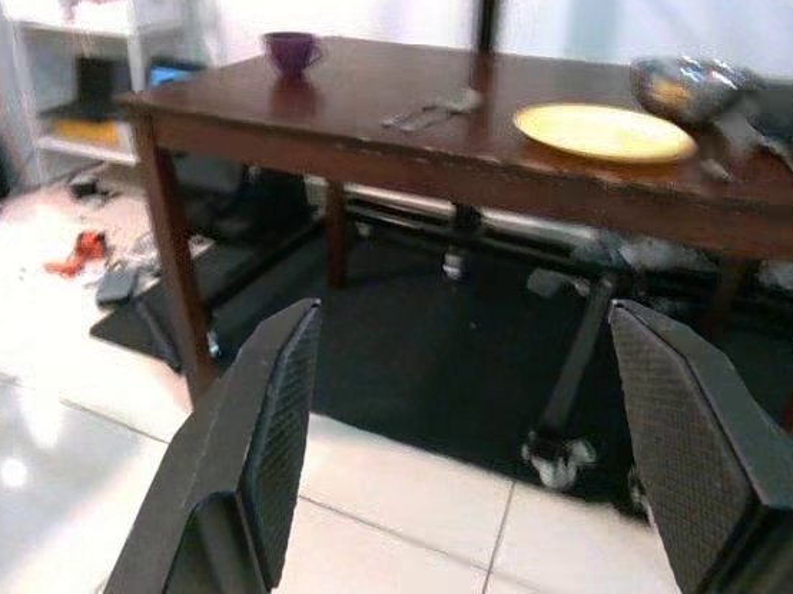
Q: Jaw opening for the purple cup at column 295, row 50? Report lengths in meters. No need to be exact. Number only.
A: 0.08
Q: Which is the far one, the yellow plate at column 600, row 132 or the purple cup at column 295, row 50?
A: purple cup
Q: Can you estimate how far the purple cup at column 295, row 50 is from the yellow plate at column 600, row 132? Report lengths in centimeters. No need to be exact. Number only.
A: 51
